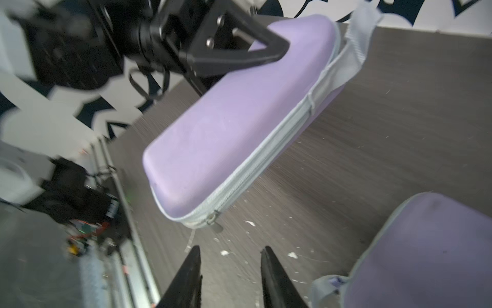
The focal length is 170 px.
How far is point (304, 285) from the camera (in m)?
0.224
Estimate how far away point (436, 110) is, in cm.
27.6
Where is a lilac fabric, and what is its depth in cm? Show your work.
Pixel: (195, 154)
Endpoints: (155, 193), (329, 20)
Apparent span = sqrt((329 - 155)**2 + (193 - 20)**2) = 245 px
Actual span ~ 16.7 cm
Distance from the camera = focal length * actual span / apparent span = 170 * 16.7 / 245 = 11.6 cm
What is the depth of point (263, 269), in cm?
8.1
